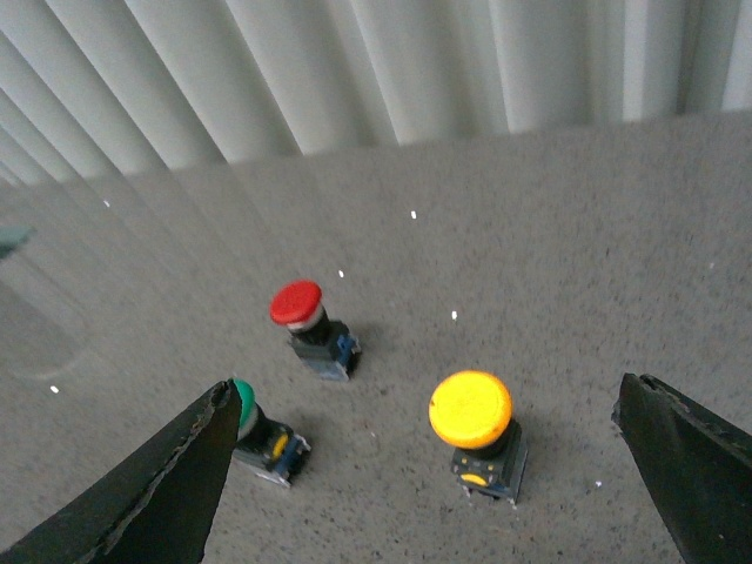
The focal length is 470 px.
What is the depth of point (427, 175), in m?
0.514
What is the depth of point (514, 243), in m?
0.393
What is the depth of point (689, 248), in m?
0.329
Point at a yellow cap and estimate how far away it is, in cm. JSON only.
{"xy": [471, 404], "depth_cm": 21.7}
